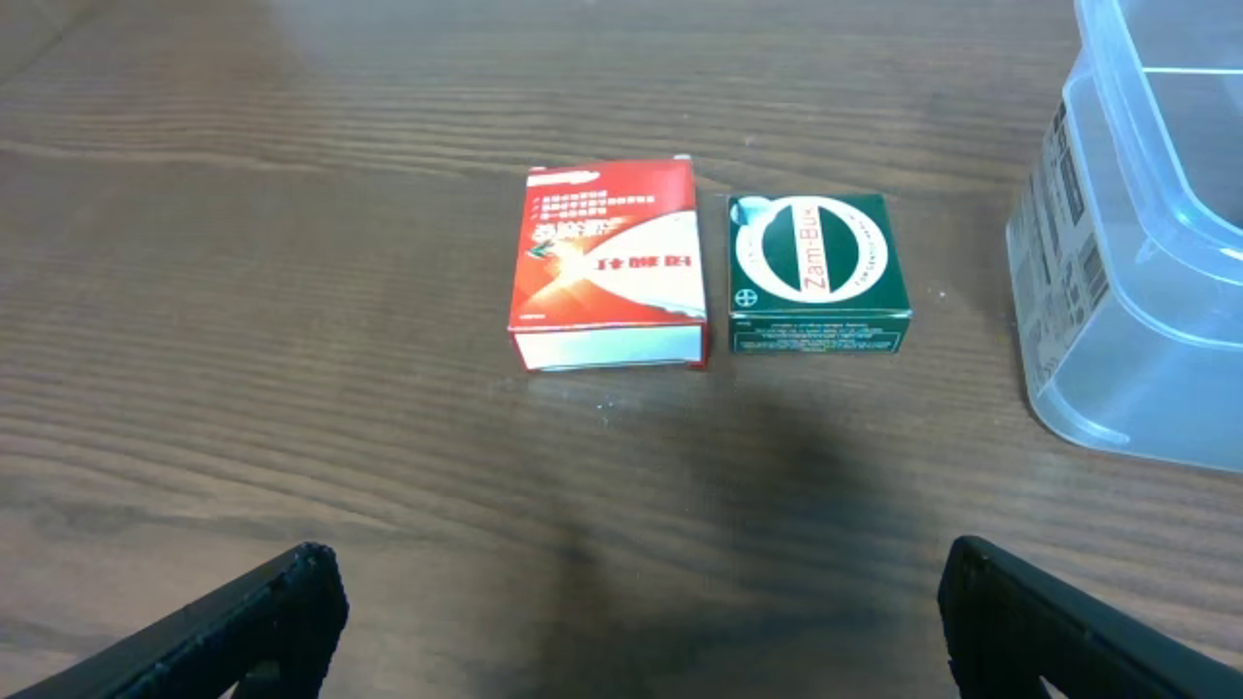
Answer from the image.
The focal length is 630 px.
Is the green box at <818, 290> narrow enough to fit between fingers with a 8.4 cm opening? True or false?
True.
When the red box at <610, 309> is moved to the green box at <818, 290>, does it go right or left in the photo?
Right.
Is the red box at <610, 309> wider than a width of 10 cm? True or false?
False.
